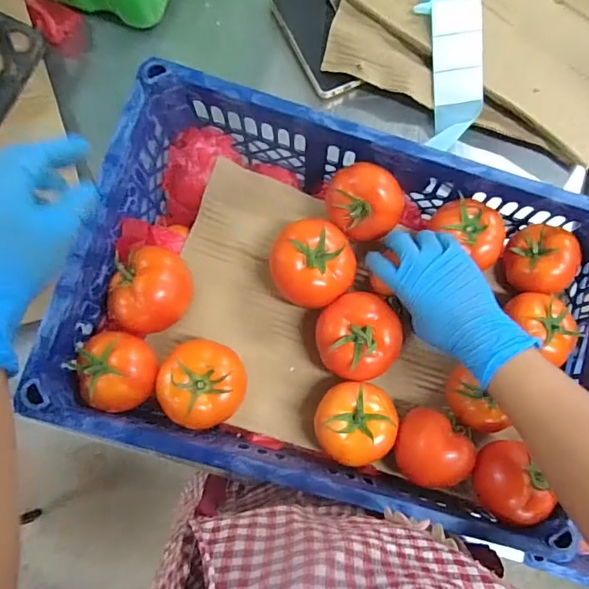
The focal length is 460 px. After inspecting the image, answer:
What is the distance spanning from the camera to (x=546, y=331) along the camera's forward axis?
16.76 inches

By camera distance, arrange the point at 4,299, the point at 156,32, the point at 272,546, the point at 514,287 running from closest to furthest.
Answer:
1. the point at 272,546
2. the point at 4,299
3. the point at 514,287
4. the point at 156,32

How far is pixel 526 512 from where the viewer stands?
377mm

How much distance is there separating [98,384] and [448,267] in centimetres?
32.6

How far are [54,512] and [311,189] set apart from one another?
1187 millimetres

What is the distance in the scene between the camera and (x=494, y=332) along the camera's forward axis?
372 millimetres

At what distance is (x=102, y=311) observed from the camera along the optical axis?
0.473 meters

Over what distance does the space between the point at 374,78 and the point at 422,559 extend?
57.1cm

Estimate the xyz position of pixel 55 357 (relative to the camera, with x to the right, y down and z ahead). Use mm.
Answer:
(-201, 56, 414)

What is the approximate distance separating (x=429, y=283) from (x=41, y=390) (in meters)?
0.339

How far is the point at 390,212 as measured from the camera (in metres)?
0.460

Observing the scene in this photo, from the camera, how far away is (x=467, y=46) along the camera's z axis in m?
0.596

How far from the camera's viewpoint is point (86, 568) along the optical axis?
1.266 metres

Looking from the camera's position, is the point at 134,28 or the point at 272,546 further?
the point at 134,28

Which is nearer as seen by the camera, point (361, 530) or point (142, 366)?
point (361, 530)

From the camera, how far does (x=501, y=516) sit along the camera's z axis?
0.386m

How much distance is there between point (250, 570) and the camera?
23.2cm

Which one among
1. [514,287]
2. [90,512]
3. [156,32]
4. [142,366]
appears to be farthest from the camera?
[90,512]

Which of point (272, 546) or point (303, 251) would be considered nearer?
point (272, 546)

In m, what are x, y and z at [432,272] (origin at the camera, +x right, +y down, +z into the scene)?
(0.125, -0.019, 0.409)

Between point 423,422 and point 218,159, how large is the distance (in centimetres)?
34.2

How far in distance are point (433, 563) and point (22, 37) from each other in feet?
2.331

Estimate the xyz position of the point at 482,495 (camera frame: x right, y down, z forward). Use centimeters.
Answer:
(17.5, 18.7, 39.7)
